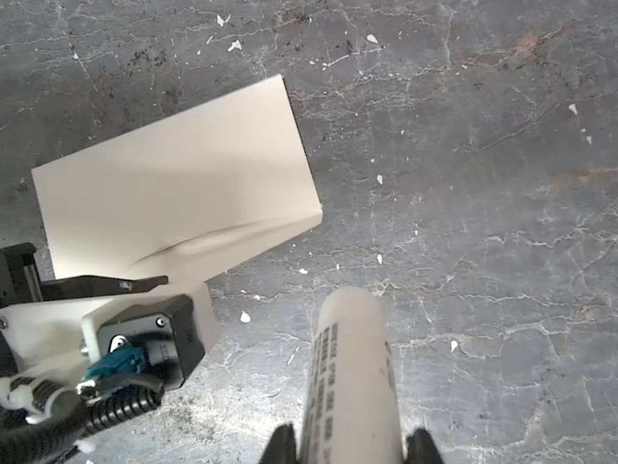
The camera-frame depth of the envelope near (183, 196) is 33 centimetres.
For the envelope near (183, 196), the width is 13 centimetres.
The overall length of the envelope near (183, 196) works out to 22 centimetres.
